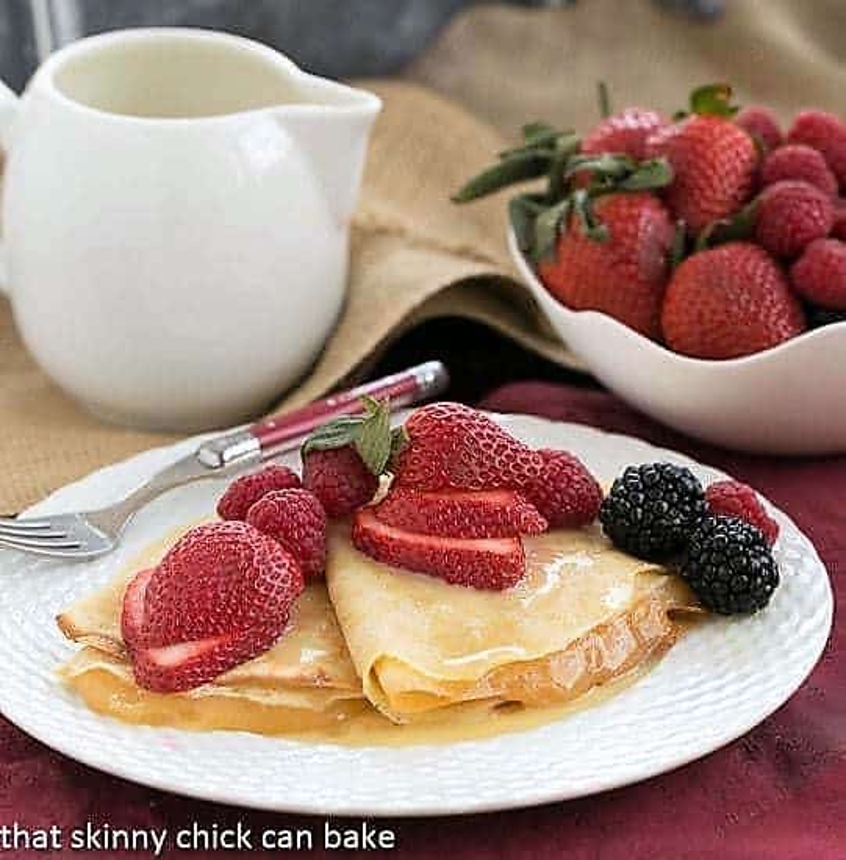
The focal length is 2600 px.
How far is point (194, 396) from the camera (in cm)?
82.7
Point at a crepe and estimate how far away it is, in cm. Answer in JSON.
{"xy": [502, 630], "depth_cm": 66.0}
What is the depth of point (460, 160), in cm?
99.9
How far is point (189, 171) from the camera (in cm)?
79.4
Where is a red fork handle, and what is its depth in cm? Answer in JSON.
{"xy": [349, 405], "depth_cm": 79.5}
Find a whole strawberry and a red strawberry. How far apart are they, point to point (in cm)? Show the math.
Whole strawberry: at (208, 605), depth ~ 65.5 cm
Red strawberry: at (441, 554), depth ~ 67.7 cm
Difference in the image plane ~ 6.0 cm
Depth difference = 67.7 - 65.5 = 2.2 cm
Distance = sqrt(difference in the image plane**2 + depth difference**2) = sqrt(6.0**2 + 2.2**2) = 6.4 cm
